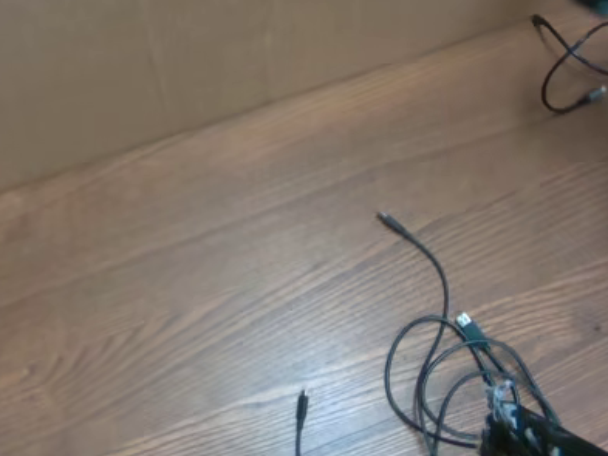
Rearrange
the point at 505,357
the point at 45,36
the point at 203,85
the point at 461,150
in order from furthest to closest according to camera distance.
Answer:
1. the point at 461,150
2. the point at 203,85
3. the point at 505,357
4. the point at 45,36

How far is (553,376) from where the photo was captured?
0.57m

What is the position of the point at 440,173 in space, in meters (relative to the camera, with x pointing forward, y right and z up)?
(0.686, 0.176, 0.070)

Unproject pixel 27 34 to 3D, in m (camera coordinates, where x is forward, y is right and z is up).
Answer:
(0.493, -0.285, 0.200)

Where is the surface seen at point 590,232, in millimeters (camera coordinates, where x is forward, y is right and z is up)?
(653, 346, -6)

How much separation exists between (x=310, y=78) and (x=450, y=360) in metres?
0.42

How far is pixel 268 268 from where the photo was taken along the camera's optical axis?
0.61 m

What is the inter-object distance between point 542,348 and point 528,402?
64 mm

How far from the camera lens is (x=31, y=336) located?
56.0 centimetres

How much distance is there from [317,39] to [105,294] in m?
0.43

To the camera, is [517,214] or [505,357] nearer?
[505,357]

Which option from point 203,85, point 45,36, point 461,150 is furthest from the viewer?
point 461,150

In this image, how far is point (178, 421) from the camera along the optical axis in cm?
52.4

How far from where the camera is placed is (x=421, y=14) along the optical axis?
718 mm

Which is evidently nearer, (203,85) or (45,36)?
(45,36)

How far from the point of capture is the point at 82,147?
65.1cm

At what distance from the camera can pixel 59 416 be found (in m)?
0.52

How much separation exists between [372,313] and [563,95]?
0.44 m

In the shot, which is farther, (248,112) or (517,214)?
(248,112)

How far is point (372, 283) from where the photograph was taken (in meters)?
0.61

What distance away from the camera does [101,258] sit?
0.61 metres

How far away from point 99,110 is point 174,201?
0.485ft

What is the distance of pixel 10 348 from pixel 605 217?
740 mm
